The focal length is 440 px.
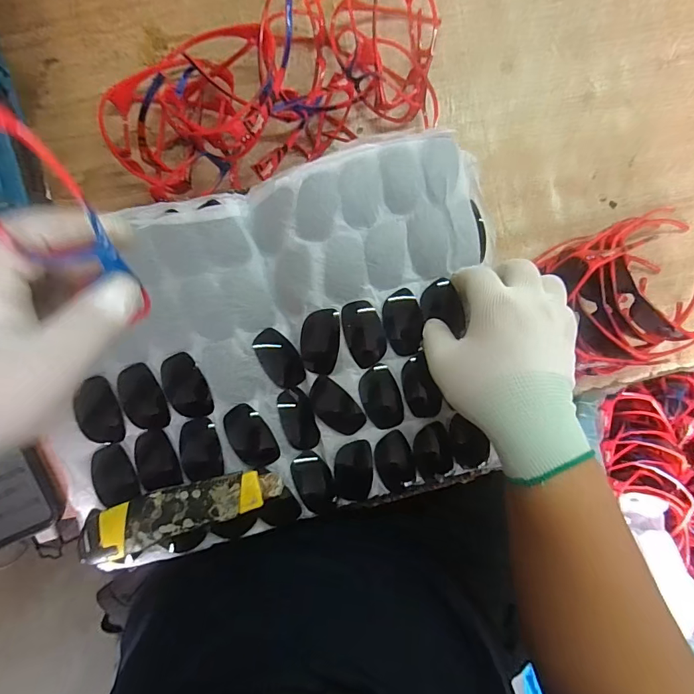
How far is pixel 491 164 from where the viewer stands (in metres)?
0.490

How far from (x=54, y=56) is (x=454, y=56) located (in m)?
0.422

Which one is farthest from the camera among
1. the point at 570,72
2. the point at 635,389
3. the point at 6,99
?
the point at 635,389

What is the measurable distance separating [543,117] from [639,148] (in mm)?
117

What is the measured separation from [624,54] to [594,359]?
1.172ft

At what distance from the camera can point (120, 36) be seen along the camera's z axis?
46.1cm

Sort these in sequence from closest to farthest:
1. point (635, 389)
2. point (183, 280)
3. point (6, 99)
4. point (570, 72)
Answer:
1. point (183, 280)
2. point (6, 99)
3. point (570, 72)
4. point (635, 389)

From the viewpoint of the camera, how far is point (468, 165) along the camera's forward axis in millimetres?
373

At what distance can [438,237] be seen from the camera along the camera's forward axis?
1.188 ft

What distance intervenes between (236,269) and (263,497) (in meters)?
0.188

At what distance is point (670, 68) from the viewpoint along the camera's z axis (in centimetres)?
50.0

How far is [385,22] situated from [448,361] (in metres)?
0.401

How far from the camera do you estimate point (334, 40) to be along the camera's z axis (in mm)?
455

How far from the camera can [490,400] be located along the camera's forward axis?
11.32 inches

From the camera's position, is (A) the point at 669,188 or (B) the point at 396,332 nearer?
(B) the point at 396,332

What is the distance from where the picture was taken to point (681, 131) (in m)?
0.504

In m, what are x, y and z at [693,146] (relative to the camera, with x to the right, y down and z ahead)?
(0.396, -0.229, 0.507)

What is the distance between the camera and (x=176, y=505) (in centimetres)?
34.9

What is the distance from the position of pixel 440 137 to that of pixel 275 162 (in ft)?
0.537

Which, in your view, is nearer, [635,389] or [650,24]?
[650,24]

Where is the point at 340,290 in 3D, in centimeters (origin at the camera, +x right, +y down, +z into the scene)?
(-0.5, -4.7, 36.7)

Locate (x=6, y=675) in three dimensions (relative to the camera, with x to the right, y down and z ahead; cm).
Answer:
(-54.8, 52.9, 71.2)

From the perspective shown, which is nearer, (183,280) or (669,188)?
(183,280)
